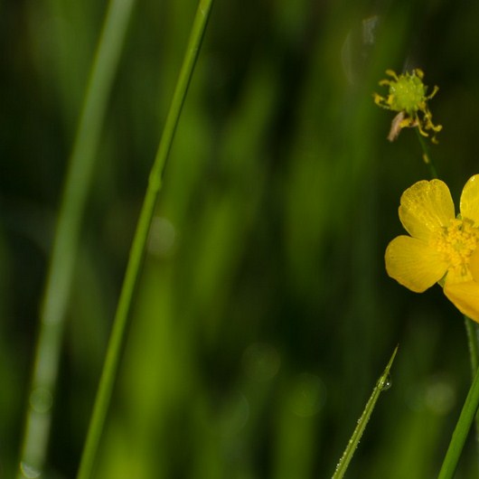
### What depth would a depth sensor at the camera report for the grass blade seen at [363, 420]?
7.7 inches.

